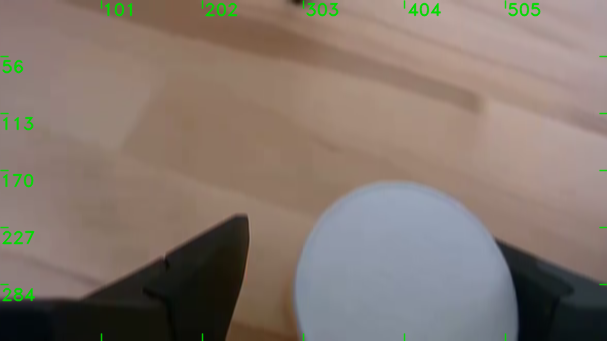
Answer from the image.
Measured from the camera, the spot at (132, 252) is 5 inches away.
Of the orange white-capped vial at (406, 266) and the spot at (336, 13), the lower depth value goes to the orange white-capped vial at (406, 266).
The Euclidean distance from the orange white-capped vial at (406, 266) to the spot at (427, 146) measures 4 inches.
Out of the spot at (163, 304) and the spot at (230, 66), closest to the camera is the spot at (163, 304).
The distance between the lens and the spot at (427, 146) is 6 inches.
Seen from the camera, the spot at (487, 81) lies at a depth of 7 inches.
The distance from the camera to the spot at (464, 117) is 6 inches.
